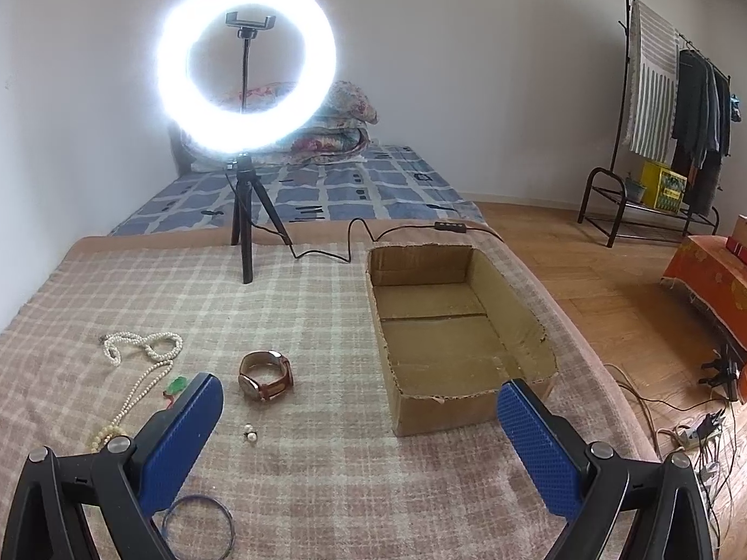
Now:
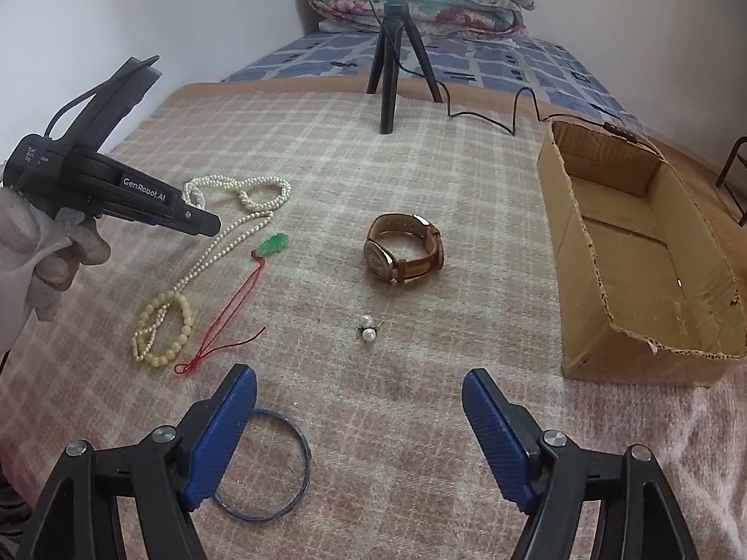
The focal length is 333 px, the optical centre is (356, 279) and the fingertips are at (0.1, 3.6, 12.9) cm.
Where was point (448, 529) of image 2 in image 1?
[336, 547]
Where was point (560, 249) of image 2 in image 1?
[378, 351]
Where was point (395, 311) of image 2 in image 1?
[266, 419]
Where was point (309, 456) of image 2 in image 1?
[231, 517]
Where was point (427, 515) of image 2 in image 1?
[319, 541]
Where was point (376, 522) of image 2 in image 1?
[287, 552]
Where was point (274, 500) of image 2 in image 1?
[216, 551]
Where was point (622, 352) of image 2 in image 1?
[423, 410]
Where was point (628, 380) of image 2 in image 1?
[453, 425]
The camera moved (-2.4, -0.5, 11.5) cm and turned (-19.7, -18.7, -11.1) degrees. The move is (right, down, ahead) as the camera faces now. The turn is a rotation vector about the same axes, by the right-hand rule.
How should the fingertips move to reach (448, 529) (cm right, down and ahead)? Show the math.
Same point in image 1: (336, 547)
Lens distortion: too large to triangulate
Depth ~ 13.7 cm
Right of the camera ~ 4.9 cm
Down from the camera ~ 13.5 cm
From the fingertips = (right, down, depth) - fingertips = (4.9, 13.5, 13.7) - (0.1, 3.6, 12.9) = (4.8, 9.9, 0.8) cm
Between the fingers? no
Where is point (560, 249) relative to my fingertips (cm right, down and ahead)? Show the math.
Same point in image 1: (378, 351)
Lens distortion: too large to triangulate
Depth ~ 22.6 cm
Right of the camera ~ 16.0 cm
Down from the camera ~ -2.4 cm
From the fingertips = (right, down, depth) - fingertips = (16.0, -2.4, 22.6) - (0.1, 3.6, 12.9) = (15.9, -6.0, 9.7) cm
Between the fingers? no
